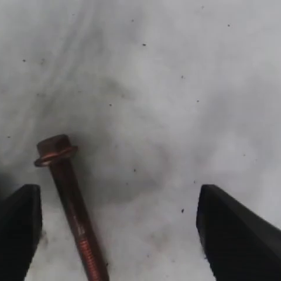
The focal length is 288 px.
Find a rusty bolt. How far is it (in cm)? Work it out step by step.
Position in the image: (69, 205)
Edge pixels: (51, 137), (82, 265)
Span in the image = √((82 − 51)² + (265 − 137)²) = 132 px
Real span ≈ 6.3 cm
Depth = focal length × real span ÷ span in the image = 288 × 6.3 ÷ 132 = 13.7 cm
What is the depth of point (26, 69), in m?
0.138
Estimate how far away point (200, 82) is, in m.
0.149
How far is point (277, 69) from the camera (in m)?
0.155
